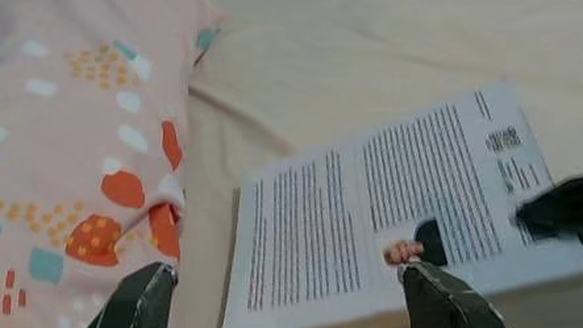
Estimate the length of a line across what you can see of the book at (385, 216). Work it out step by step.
Real span ≈ 20.5 cm
Edges: (234, 253), (549, 177)
Span in pixels = √((549 − 234)² + (253 − 177)²) = 324 px
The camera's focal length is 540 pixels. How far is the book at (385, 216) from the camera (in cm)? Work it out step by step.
Distance = focal length × real span / span in pixels = 540 × 20.5 / 324 = 34.2 cm
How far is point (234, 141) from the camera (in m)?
0.49
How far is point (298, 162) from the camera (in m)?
0.44
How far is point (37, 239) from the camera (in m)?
0.26
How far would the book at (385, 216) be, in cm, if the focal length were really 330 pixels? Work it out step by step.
Distance = focal length × real span / span in pixels = 330 × 20.5 / 324 = 20.9 cm
